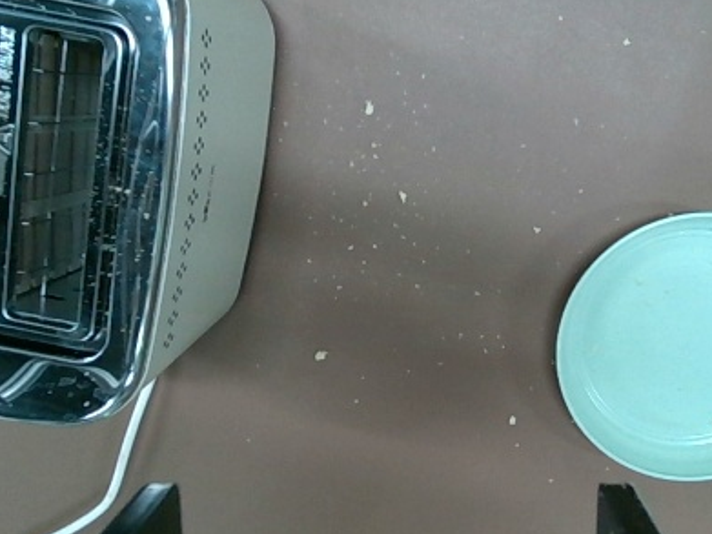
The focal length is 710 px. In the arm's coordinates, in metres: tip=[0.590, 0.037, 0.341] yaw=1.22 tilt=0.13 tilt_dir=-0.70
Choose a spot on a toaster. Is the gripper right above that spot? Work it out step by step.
Toaster: at (203, 152)
Where the gripper would land: (442, 216)
Gap right in the picture ≈ -0.117 m
Gap up in the picture ≈ 0.063 m
Picture right, in the arm's axes = (cos(yaw), sin(yaw)) = (cos(1.22), sin(1.22)) = (0.344, 0.939)
Picture up, in the arm's axes = (-sin(yaw), cos(yaw)) = (-0.939, 0.344)
Move = gap right × picture right + gap up × picture up = -0.117 × (0.344, 0.939) + 0.063 × (-0.939, 0.344) = (-0.099, -0.088) m
Goal = tip + move = (0.590, 0.037) + (-0.099, -0.088) = (0.491, -0.051) m
Distance to move = √((-0.099)² + (-0.088)²) = 0.132 m
Lined up (within 0.02 m)? 0.132 ≥ 0.02, so no
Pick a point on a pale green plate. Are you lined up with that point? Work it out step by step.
Pale green plate: at (700, 343)
Where the gripper would land: (442, 216)
Gap right in the picture ≈ 0.185 m
Gap up in the picture ≈ -0.096 m
Picture right, in the arm's axes = (cos(yaw), sin(yaw)) = (cos(1.22), sin(1.22)) = (0.344, 0.939)
Picture up, in the arm's axes = (-sin(yaw), cos(yaw)) = (-0.939, 0.344)
Move = gap right × picture right + gap up × picture up = 0.185 × (0.344, 0.939) + (-0.096) × (-0.939, 0.344) = (0.154, 0.141) m
Goal = tip + move = (0.590, 0.037) + (0.154, 0.141) = (0.744, 0.178) m
Distance to move = √(0.154² + 0.141²) = 0.209 m
Lined up (within 0.02 m)? 0.209 ≥ 0.02, so no
